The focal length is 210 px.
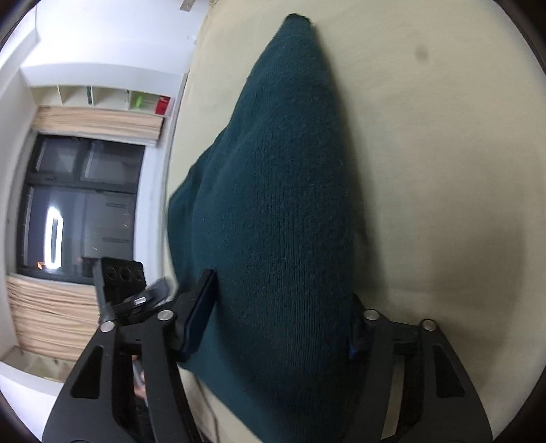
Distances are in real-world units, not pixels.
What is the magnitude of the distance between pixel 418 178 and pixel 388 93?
6.4cm

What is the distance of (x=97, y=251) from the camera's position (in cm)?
191.5

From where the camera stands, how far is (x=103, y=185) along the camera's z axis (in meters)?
1.97

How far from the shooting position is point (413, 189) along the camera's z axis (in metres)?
0.10

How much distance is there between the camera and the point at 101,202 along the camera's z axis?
1.97 meters

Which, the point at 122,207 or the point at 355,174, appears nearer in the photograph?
the point at 355,174

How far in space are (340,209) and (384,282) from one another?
2.02 inches

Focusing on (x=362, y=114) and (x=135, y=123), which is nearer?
(x=362, y=114)

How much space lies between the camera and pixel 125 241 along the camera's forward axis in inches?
83.09

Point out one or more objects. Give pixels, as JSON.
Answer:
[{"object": "window", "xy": [78, 204]}]

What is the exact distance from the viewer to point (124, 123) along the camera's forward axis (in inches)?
69.63

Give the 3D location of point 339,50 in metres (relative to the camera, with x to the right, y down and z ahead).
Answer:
(0.063, -0.156, 0.139)

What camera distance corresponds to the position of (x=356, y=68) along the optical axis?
126 mm

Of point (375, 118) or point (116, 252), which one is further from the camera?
point (116, 252)

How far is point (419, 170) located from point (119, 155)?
2878 millimetres

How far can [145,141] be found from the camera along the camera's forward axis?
1.99 meters

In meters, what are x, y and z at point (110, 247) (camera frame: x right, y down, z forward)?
(-1.910, 0.306, 2.010)

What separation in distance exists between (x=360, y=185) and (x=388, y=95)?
0.07 meters
